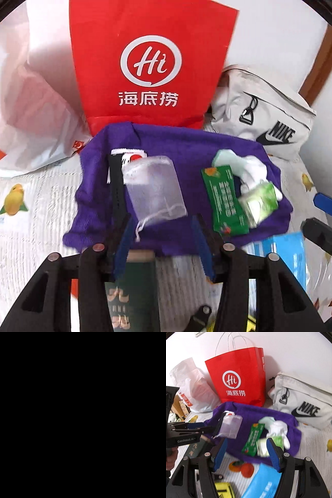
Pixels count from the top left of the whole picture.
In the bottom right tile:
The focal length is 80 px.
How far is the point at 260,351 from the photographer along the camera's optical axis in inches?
8.77

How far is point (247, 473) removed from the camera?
0.19 metres

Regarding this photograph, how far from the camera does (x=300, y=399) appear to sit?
0.24 metres

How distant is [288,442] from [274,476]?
0.361ft

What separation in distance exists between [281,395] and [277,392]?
0.02 m

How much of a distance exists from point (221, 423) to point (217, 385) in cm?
18.0

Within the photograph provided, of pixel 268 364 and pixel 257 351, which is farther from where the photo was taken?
pixel 268 364

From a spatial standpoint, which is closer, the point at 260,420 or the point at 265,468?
the point at 265,468

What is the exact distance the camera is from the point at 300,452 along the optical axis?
0.20 meters

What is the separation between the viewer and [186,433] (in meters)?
0.11

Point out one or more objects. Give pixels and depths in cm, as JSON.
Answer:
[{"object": "grey Nike bag", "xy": [305, 403], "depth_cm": 23.0}, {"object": "tissue pack", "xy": [262, 447], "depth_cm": 21.2}, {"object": "dark green box", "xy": [196, 449], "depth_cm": 19.9}, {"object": "red paper bag", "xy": [240, 380], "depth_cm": 27.8}, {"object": "white plastic bag", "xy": [194, 388], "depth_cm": 29.1}, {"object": "purple towel", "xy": [248, 413], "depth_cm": 35.2}]

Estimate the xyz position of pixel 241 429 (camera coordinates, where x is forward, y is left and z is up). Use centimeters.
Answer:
(30.3, 2.8, -5.6)

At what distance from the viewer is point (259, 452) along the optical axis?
0.21m

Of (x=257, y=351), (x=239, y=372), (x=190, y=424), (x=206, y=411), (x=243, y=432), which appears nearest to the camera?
(x=190, y=424)

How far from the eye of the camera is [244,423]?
320 millimetres

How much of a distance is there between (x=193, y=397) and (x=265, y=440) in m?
0.36

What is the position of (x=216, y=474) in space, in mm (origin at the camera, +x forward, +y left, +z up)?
(191, 108, -197)

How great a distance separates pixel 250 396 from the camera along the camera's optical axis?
0.32 meters
